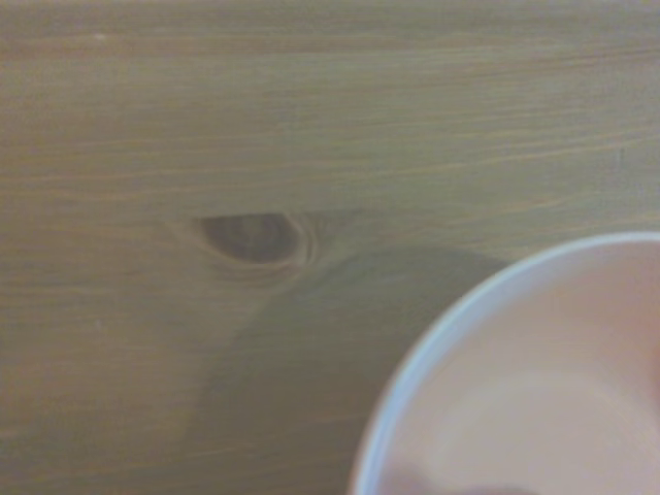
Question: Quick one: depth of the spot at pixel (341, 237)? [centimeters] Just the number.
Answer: 17.8

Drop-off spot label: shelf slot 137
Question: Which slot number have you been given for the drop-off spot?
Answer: The drop-off spot is slot 137.

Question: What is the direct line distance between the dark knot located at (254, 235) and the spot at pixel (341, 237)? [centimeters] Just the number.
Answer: 2.4

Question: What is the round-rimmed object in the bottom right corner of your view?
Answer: A pale bowl or cup

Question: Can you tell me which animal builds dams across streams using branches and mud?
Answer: Beavers build dams across streams using branches and mud.

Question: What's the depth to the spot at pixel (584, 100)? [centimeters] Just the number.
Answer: 19.6

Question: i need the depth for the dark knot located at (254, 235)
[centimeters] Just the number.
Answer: 17.5

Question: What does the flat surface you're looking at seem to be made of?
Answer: It seems to be made of wood, as it has a visible grain.

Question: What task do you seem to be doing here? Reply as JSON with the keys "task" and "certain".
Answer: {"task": "unclear, possibly moving or holding an open container over a surface", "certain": false}

